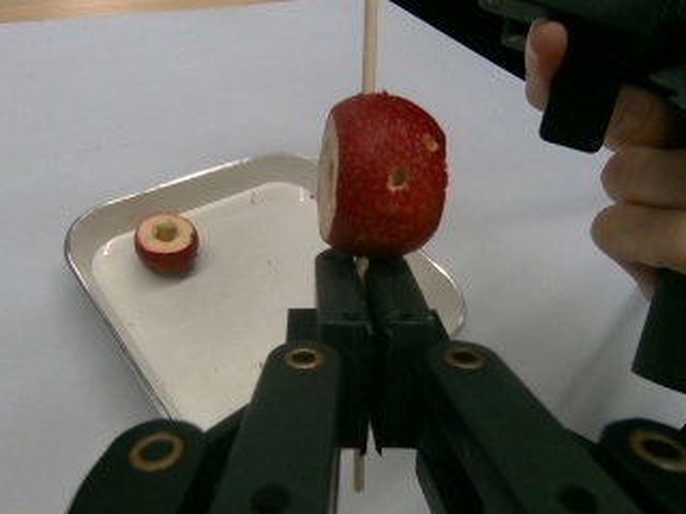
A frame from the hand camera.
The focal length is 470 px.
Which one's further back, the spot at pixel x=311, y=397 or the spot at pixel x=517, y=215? The spot at pixel x=517, y=215
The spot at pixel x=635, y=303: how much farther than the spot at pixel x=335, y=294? 20.7cm
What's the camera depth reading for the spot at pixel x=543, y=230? 32.4cm
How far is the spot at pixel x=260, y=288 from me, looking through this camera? 22.5cm
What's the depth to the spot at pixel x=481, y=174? 35.4cm
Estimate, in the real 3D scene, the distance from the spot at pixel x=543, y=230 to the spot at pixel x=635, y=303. 6.9cm
